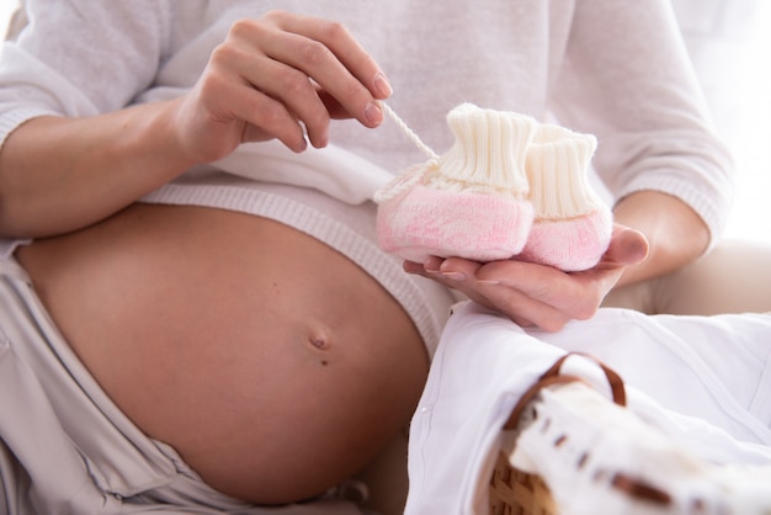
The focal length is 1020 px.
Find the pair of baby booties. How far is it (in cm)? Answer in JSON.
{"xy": [498, 195], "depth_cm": 59.7}
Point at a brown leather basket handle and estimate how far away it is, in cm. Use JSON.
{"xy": [562, 380], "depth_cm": 49.5}
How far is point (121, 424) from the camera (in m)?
0.741
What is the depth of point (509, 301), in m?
0.627
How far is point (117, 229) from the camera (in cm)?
80.2
